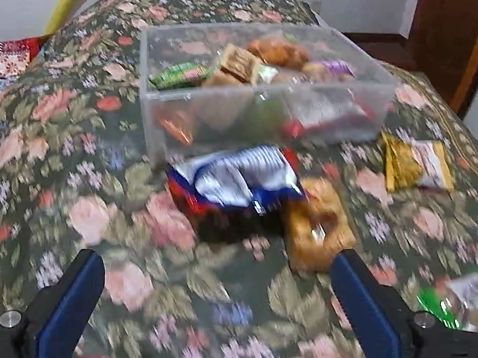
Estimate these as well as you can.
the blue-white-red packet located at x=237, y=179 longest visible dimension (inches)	4
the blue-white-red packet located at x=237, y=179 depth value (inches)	9
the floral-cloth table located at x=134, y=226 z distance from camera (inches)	10
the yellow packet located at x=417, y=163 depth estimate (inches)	11
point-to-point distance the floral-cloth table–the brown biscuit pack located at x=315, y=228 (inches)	5
